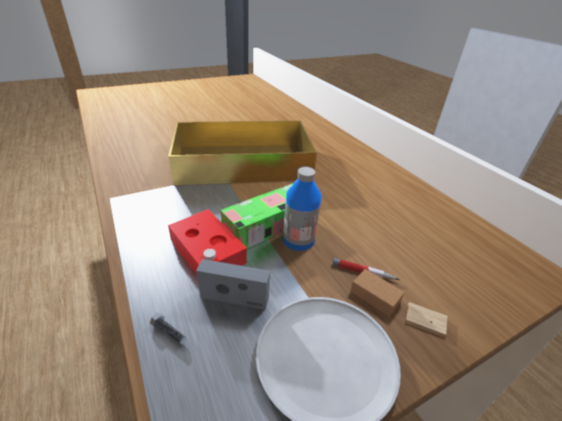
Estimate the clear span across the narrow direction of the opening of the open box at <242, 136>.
0.197 m.
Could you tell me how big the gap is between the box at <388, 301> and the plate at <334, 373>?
0.032 m.
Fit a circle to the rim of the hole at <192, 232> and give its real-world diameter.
0.026 m.
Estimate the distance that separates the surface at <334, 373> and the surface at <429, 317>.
0.190 m.
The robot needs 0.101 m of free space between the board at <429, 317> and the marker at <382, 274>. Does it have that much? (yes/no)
No.
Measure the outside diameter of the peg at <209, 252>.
0.020 m.
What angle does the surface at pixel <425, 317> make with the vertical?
89°.
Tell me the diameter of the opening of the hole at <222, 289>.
0.023 m.
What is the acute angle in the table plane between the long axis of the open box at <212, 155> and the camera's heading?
79°.
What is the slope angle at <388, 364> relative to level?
25°.
